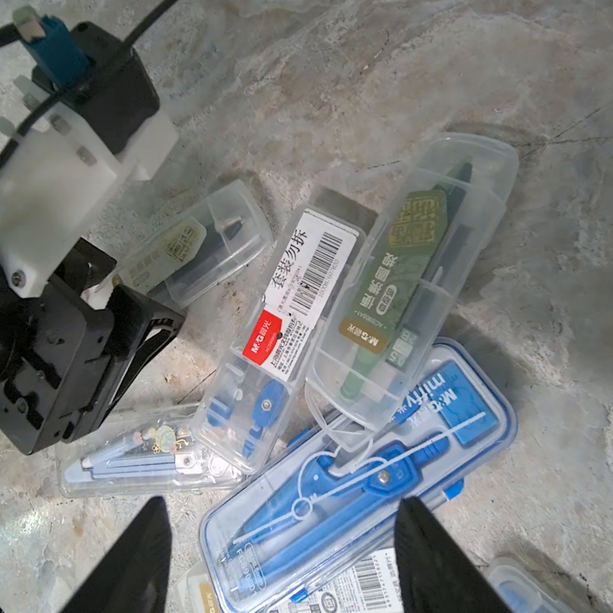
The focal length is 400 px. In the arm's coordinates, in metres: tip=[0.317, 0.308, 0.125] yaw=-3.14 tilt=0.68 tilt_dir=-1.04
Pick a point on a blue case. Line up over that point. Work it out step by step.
Blue case: at (307, 518)
Spot straight below the gripper: (353, 436)
Error right in the image ≈ -0.022 m
Error up in the image ≈ -0.038 m
Image right, in the arm's axes = (cos(yaw), sin(yaw)) = (cos(-3.14), sin(-3.14)) = (-1.000, -0.002)
Image up, in the arm's axes = (-sin(yaw), cos(yaw)) = (0.002, -1.000)
Move = error right × image right + error up × image up = -0.022 × (-1.000, -0.002) + (-0.038) × (0.002, -1.000) = (0.022, 0.038) m
New position = tip + move = (0.317, 0.308) + (0.022, 0.038) = (0.339, 0.346) m
Length of the move = √(0.022² + 0.038²) = 0.044 m
Lined up to begin with (within 0.02 m)? 0.044 ≥ 0.02, so no
